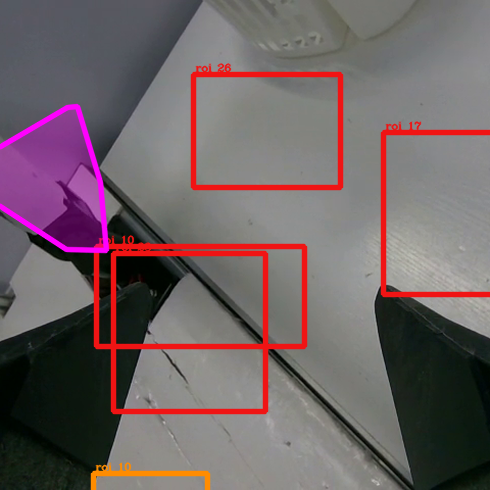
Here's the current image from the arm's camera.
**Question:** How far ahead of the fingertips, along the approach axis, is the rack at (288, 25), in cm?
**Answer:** 38.1 cm

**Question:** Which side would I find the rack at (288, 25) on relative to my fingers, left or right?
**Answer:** Right

